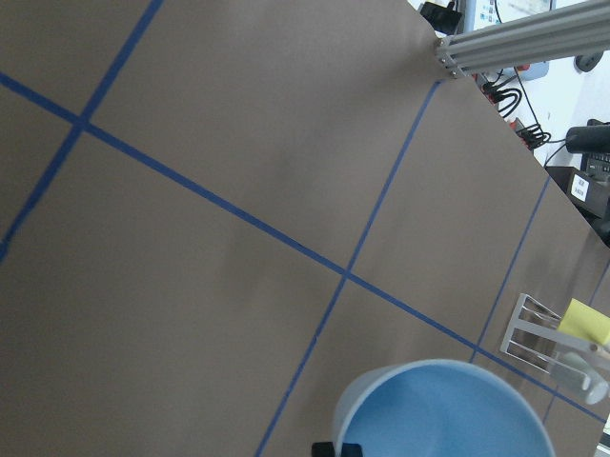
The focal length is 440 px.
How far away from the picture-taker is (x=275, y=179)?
0.57 meters

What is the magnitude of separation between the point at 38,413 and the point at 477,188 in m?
0.73

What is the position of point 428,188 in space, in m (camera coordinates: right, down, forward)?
(0.203, -0.070, 0.734)

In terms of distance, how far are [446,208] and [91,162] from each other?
0.56m

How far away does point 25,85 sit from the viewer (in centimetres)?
40.9

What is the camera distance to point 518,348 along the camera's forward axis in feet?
3.17

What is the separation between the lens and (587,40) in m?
0.53

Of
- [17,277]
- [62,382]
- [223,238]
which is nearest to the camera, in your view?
[17,277]

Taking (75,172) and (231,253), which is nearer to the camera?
(75,172)

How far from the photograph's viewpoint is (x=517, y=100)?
923 mm

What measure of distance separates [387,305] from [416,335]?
10.0 centimetres

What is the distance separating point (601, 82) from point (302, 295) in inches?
44.78

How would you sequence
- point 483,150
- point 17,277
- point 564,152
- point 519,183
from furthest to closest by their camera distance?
point 564,152 → point 519,183 → point 483,150 → point 17,277

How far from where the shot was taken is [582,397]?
85.8 cm

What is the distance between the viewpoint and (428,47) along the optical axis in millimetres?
686

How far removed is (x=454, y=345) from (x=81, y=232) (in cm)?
67.0

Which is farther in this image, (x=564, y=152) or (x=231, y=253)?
(x=564, y=152)

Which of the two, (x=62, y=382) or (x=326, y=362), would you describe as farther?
(x=326, y=362)

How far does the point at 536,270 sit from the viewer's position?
963 millimetres

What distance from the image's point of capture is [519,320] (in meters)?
0.92

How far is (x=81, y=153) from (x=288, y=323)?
0.33 meters

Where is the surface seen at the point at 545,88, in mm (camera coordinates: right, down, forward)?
(579, -346, 1067)

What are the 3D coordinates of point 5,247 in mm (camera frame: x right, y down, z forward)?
(-284, 15, 418)
